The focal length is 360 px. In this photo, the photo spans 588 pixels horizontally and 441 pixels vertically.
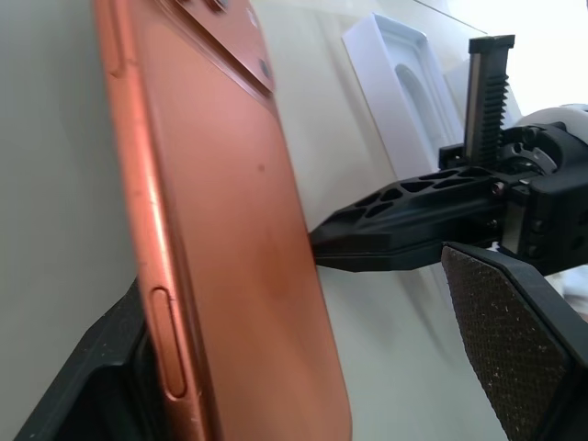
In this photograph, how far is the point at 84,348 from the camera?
0.062 meters

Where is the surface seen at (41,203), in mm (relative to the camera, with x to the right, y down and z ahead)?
(-56, -4, 80)

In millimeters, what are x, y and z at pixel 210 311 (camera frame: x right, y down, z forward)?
(-14, 16, 63)

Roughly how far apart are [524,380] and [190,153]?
0.074 meters

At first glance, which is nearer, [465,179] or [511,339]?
[511,339]

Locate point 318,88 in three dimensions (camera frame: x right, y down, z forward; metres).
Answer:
(0.012, -0.065, 0.177)

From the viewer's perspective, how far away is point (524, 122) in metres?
0.160

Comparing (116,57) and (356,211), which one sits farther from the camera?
(356,211)

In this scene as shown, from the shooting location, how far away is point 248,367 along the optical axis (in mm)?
71

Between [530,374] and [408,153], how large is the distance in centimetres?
16.9

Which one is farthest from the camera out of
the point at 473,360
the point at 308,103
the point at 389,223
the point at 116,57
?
the point at 308,103

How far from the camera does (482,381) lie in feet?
0.259

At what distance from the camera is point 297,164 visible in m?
0.147

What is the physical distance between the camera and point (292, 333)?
9.5 cm

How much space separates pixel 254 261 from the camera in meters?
0.084

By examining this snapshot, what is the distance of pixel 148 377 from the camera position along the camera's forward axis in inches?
2.47

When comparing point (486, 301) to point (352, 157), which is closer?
point (486, 301)

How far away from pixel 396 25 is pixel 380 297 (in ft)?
0.614

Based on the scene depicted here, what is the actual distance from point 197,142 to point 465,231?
104 millimetres

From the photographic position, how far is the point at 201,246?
65 millimetres

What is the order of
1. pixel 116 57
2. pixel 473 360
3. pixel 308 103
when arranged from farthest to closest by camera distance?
pixel 308 103, pixel 473 360, pixel 116 57

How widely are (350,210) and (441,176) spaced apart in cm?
4.0

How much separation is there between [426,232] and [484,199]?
0.028 meters
